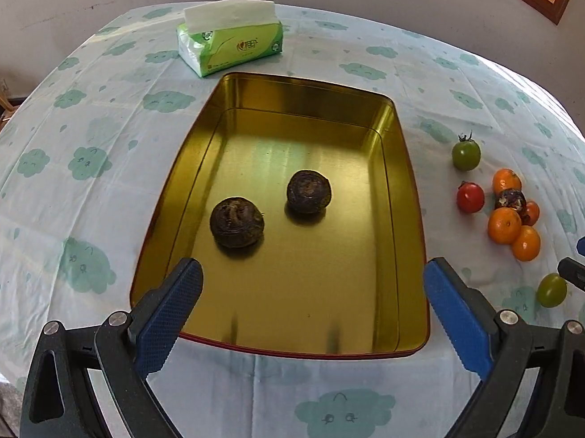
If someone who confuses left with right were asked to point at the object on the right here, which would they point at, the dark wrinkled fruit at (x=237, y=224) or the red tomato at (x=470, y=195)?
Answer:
The dark wrinkled fruit.
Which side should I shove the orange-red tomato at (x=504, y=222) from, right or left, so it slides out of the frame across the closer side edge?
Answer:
Left.
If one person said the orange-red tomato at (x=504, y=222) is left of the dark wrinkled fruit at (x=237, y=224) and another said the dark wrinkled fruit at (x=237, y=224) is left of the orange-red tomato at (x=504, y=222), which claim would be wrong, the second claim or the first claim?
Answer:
The first claim.
